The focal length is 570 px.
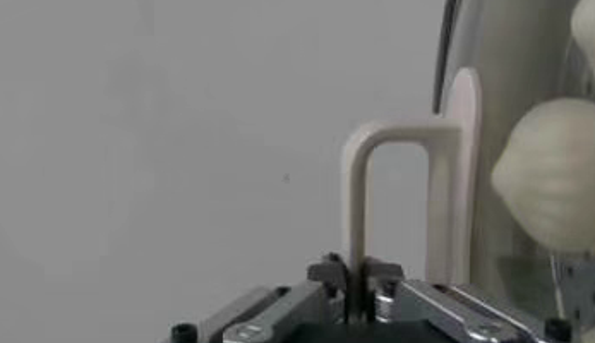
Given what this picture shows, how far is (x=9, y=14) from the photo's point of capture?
1.754ft

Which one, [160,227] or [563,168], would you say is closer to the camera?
[563,168]

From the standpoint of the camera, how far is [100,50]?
53.6 centimetres

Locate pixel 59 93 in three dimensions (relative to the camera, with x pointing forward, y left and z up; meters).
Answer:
(0.545, 0.228, 0.075)

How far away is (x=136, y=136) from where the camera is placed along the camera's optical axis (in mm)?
549

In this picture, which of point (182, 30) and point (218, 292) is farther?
point (218, 292)

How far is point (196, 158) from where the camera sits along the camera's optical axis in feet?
1.808

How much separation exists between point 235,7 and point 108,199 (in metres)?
0.223

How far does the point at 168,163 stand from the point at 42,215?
137 millimetres

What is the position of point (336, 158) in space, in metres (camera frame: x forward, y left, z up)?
(0.547, -0.039, 0.013)

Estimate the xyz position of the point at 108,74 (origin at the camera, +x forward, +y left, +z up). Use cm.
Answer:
(54.0, 17.9, 9.3)

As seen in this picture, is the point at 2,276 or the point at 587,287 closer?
the point at 587,287

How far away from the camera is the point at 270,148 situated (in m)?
0.547

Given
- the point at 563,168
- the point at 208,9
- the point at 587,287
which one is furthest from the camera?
the point at 208,9

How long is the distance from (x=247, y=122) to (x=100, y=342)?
270 millimetres

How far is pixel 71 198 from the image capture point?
56.3 centimetres

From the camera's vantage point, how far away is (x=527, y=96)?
29.8 centimetres

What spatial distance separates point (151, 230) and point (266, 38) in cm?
21.9

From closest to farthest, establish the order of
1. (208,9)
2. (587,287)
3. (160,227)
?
1. (587,287)
2. (208,9)
3. (160,227)

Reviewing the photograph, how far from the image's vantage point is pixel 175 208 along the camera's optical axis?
1.839 feet

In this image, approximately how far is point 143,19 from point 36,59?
0.109 metres

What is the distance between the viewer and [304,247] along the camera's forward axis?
564 mm

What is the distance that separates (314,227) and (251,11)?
0.216 meters
